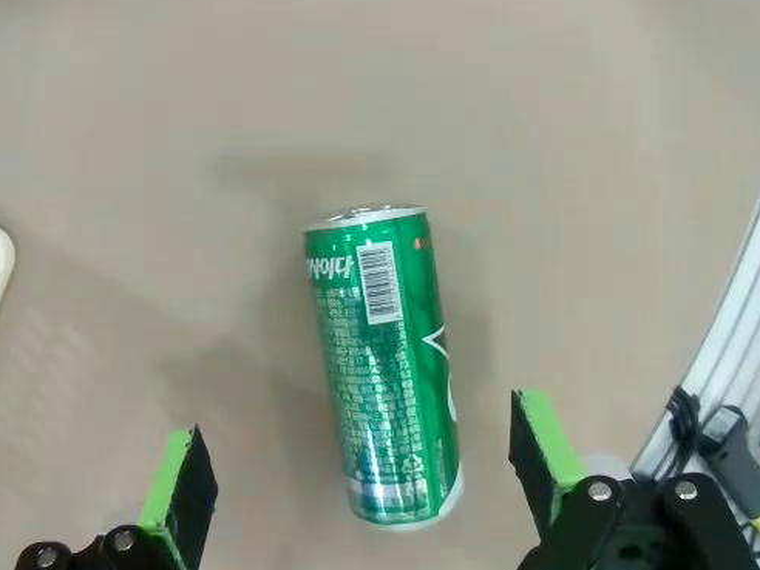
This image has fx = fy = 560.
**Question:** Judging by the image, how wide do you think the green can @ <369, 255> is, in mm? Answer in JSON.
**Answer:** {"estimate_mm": 49}

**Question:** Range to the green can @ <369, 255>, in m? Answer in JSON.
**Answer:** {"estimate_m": 0.207}

